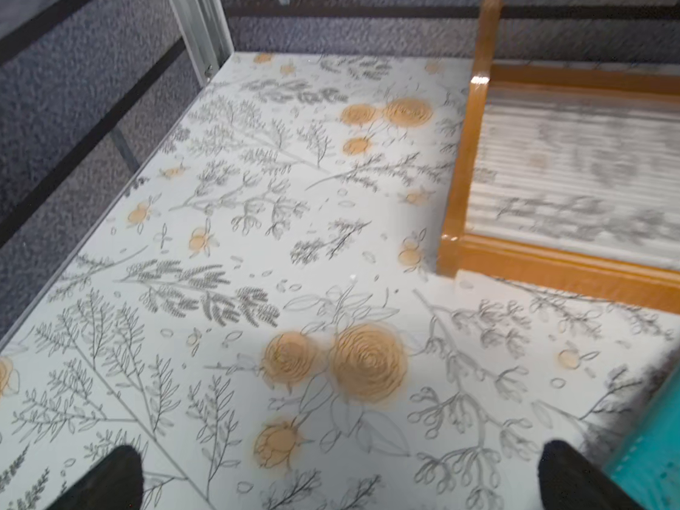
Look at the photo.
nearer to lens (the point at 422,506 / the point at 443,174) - The point at 422,506
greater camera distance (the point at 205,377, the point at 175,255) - The point at 175,255
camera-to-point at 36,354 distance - 23.5 cm
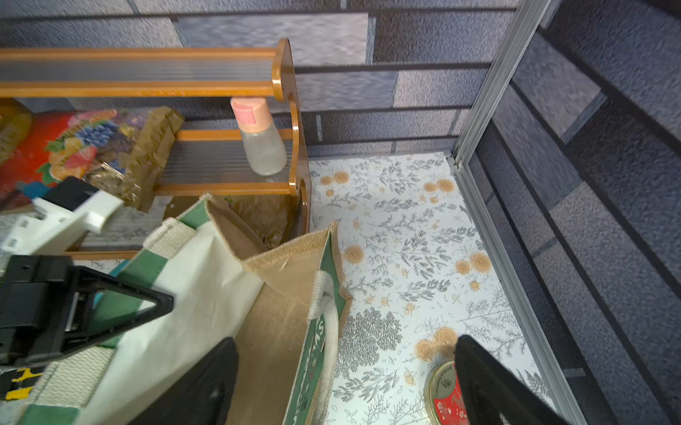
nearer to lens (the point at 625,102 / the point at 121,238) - The point at 625,102
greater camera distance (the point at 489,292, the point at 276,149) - The point at 489,292
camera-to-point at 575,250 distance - 39.8 cm
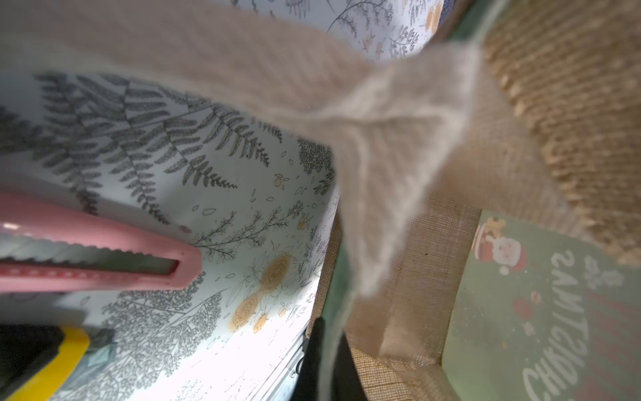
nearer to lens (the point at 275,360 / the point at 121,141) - The point at 121,141
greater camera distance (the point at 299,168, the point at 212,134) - The point at 299,168
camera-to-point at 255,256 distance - 19.2 cm
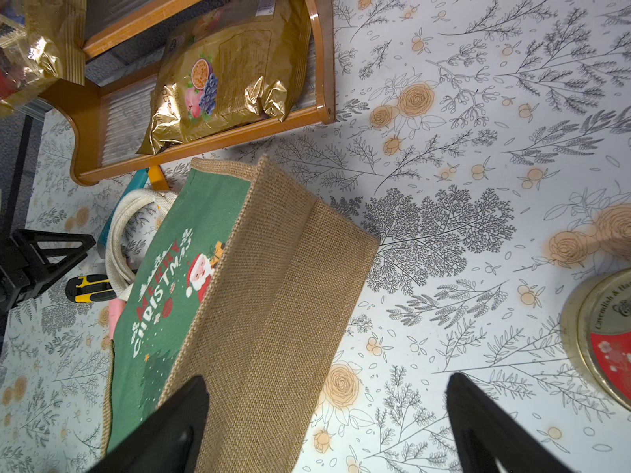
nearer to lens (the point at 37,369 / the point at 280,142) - The point at 280,142
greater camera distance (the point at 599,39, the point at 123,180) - The point at 123,180
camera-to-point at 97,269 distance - 47.5 cm
